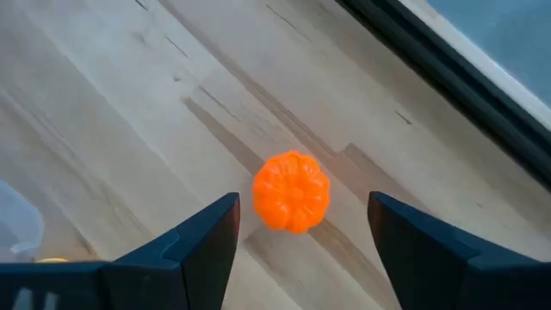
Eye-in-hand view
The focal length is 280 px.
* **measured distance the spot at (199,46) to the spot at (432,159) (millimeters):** 201
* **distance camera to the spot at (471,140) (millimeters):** 203
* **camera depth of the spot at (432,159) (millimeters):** 204
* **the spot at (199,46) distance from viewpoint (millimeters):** 226
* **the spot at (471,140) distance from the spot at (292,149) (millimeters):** 131
